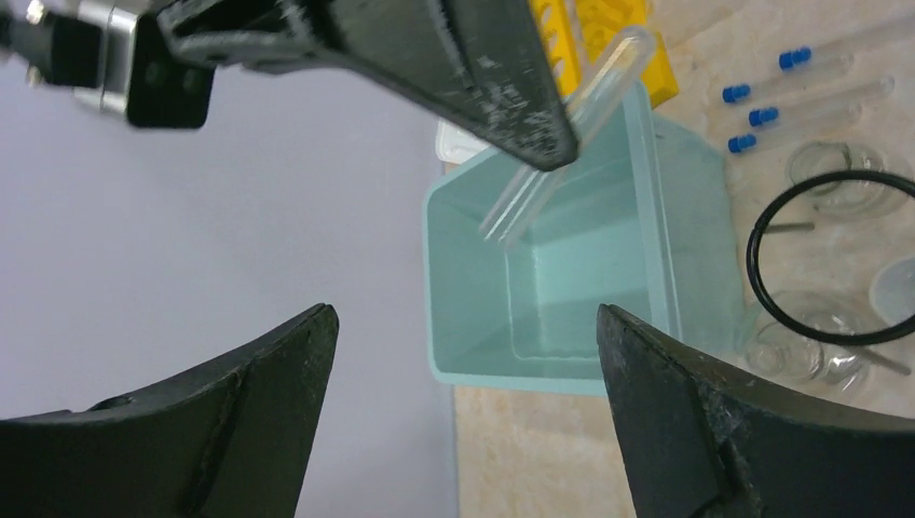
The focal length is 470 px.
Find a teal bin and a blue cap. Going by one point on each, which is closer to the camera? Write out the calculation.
Teal bin: at (627, 245), depth: about 46.4 cm
Blue cap: at (735, 92), depth: about 37.4 cm
Depths: 37.4 < 46.4
Closer to the camera: blue cap
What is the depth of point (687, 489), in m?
0.088
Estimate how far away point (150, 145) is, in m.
0.587
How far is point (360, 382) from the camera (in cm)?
68.4
